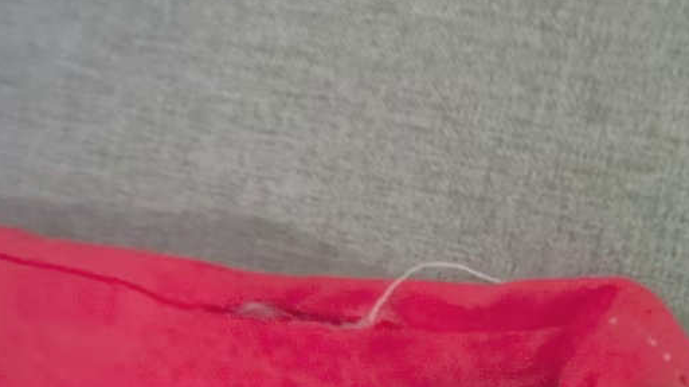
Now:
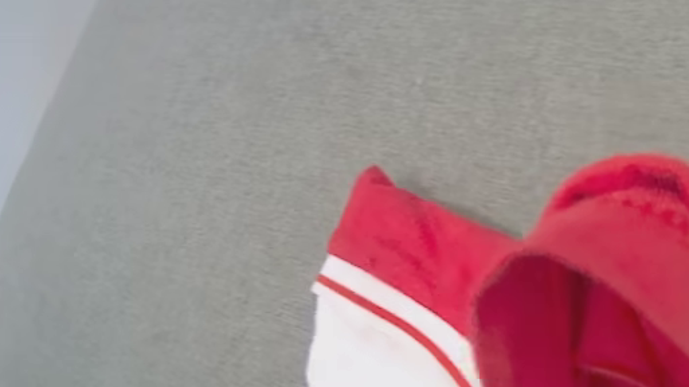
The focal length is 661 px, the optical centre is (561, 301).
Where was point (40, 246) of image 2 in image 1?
out of view
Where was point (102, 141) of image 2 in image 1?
out of view
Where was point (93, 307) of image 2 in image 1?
out of view
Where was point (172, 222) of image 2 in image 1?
out of view
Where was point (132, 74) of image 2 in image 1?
out of view
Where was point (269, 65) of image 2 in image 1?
out of view
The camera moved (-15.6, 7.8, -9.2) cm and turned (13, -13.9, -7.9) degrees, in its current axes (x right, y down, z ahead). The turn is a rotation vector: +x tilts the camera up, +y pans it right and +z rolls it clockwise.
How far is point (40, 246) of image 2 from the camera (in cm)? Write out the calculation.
Match in image 1: out of view, so can't triangulate
Depth by eye ≈ 42.5 cm
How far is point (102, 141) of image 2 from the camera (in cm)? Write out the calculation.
Match in image 1: out of view, so can't triangulate
Depth by eye ≈ 42.5 cm
